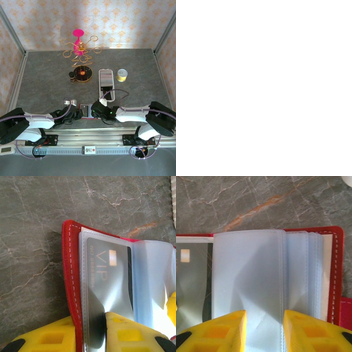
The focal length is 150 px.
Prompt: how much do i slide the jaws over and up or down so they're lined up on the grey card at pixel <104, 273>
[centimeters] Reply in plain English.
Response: Shift it 0.7 centimeters right and 2.7 centimeters up.

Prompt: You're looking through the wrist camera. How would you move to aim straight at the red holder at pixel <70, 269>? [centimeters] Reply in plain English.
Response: You'd go 1.2 centimeters left and 3.7 centimeters up.

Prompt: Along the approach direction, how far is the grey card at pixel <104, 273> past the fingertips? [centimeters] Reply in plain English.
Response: Estimated 1.4 centimeters.

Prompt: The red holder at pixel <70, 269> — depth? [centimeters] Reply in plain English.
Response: Roughly 7.6 centimeters.

